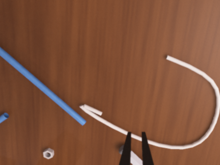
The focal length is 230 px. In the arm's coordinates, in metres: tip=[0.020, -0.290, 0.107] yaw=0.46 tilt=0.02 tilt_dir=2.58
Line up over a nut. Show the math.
Nut: pixel (47, 154)
Going straight down, the gripper lands at: (137, 93)
Error right in the image ≈ -0.099 m
Error up in the image ≈ -0.072 m
Image right, in the arm's axes = (cos(yaw), sin(yaw)) = (cos(0.46), sin(0.46)) = (0.896, 0.444)
Image up, in the arm's axes = (-sin(yaw), cos(yaw)) = (-0.444, 0.896)
Move = error right * image right + error up * image up = -0.099 * (0.896, 0.444) + (-0.072) * (-0.444, 0.896) = (-0.057, -0.108) m
Target = tip + move = (0.020, -0.290) + (-0.057, -0.108) = (-0.037, -0.398) m
Distance to move = sqrt((-0.057)^2 + (-0.108)^2) = 0.122 m
Lined up before moving (within 0.02 m)? 0.122 >= 0.02, so no
